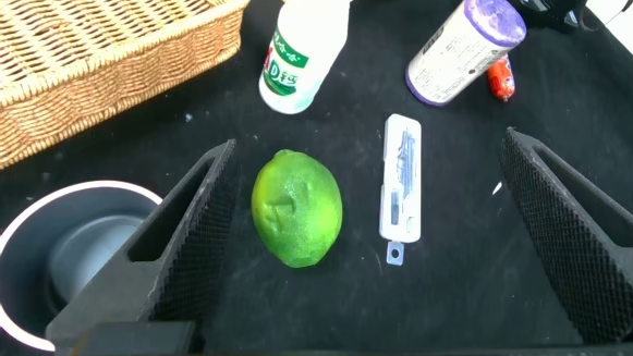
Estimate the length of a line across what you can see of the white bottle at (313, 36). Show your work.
True size ≈ 4.8 cm
Endpoints: (276, 25), (342, 45)
Size in the image = √((342 − 276)² + (45 − 25)²) = 69 px
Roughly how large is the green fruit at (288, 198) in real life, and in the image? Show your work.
True size ≈ 7.2 cm
Endpoints: (260, 170), (332, 243)
Size in the image = √((332 − 260)² + (243 − 170)²) = 103 px
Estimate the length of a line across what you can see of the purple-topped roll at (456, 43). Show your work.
True size ≈ 6.0 cm
Endpoints: (440, 27), (484, 71)
Size in the image = √((484 − 440)² + (71 − 27)²) = 62 px
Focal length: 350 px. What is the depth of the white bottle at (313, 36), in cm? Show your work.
Depth = focal length × true size ÷ size in the image = 350 × 4.8 ÷ 69 = 24.3 cm
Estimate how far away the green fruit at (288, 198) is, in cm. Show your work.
Depth = focal length × true size ÷ size in the image = 350 × 7.2 ÷ 103 = 24.5 cm
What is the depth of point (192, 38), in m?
0.262
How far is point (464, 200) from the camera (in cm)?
36.5
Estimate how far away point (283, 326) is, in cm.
25.5
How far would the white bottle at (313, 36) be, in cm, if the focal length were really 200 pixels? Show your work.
Depth = focal length × true size ÷ size in the image = 200 × 4.8 ÷ 69 = 13.9 cm
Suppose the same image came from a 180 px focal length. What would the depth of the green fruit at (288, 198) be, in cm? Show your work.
Depth = focal length × true size ÷ size in the image = 180 × 7.2 ÷ 103 = 12.6 cm
